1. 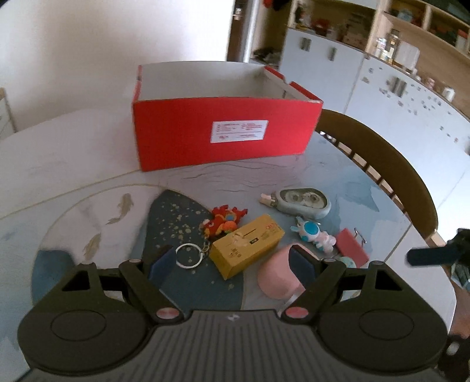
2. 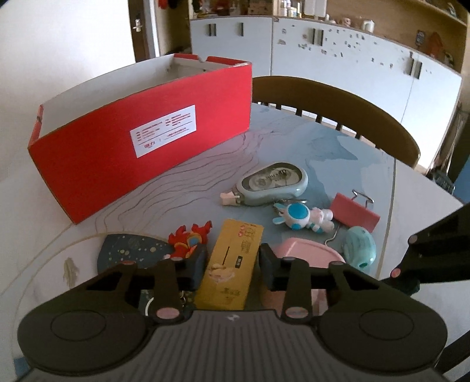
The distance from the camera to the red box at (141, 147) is 216 mm.
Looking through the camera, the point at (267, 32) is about 1523 mm away.
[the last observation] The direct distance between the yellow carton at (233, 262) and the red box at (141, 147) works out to 156 mm.
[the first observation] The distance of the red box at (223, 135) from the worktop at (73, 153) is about 268 mm.
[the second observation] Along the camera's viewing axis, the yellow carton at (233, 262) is 141 mm out.
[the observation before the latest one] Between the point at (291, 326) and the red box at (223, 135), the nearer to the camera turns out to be the point at (291, 326).
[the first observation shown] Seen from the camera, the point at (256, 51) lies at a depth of 2531 mm.
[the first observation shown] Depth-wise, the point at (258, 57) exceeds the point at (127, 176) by 2219 mm.
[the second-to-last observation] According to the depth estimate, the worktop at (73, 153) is 309 mm from the camera.
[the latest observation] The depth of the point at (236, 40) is 1731 mm.
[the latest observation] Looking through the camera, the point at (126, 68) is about 317 mm away.
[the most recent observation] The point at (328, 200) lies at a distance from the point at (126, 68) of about 390 mm.
